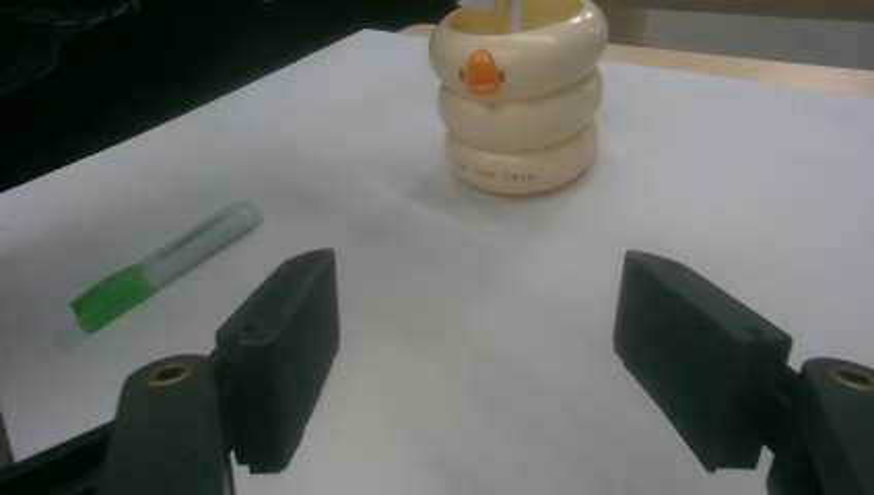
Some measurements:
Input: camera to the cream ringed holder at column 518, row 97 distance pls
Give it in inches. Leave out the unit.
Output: 9.5
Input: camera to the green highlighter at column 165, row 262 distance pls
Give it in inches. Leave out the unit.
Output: 11.1
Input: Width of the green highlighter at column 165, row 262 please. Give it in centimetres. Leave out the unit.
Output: 2.1
